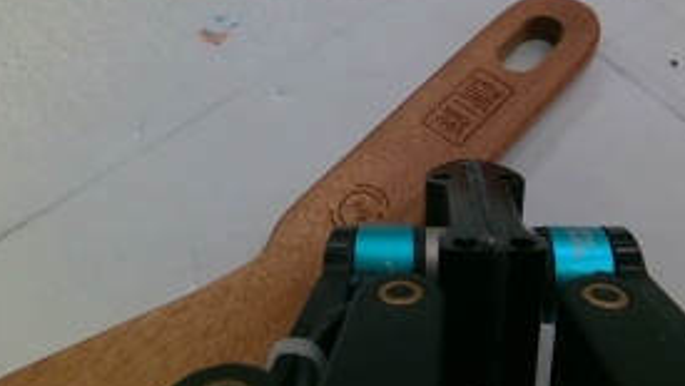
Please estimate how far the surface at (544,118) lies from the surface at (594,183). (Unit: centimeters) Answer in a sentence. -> The surface at (544,118) and the surface at (594,183) sit about 2.0 cm from each other.
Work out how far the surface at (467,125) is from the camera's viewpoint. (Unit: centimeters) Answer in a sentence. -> In this image, the depth of the surface at (467,125) is roughly 11.9 cm.
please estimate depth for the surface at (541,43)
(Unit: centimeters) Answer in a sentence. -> The distance between the lens and the surface at (541,43) is 13.2 cm.
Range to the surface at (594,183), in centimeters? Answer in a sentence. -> The estimated depth of the surface at (594,183) from the camera is 11.3 cm.
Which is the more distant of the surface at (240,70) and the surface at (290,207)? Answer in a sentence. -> In terms of distance to the camera, between the surface at (240,70) and the surface at (290,207) the larger belongs to the surface at (240,70).
